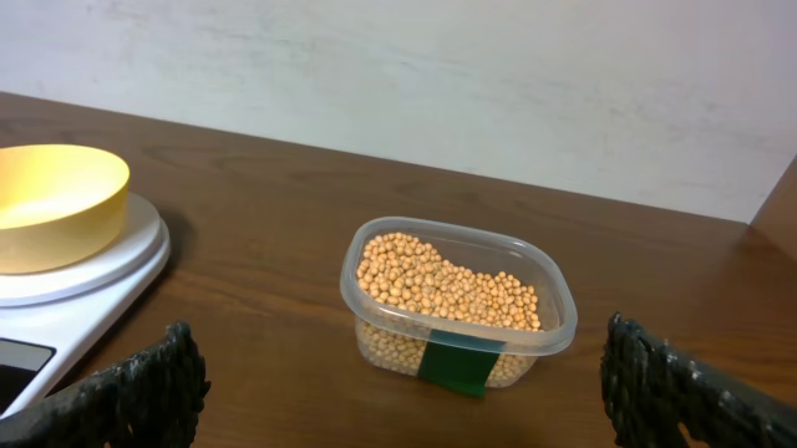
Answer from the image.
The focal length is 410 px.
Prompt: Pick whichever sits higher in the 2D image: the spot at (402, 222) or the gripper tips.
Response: the spot at (402, 222)

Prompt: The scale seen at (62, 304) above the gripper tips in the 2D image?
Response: yes

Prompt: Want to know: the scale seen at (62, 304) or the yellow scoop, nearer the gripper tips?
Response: scale

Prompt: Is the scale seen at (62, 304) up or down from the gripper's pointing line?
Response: down

